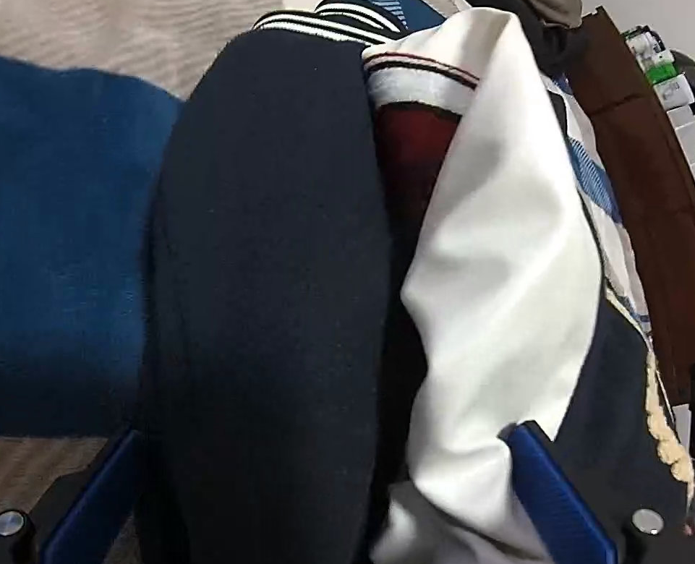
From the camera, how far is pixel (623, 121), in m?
1.091
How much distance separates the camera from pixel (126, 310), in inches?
4.6
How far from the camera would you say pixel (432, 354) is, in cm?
9.9
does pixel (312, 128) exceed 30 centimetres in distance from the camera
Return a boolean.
false
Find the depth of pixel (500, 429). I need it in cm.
10.2
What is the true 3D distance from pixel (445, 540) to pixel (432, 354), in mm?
49
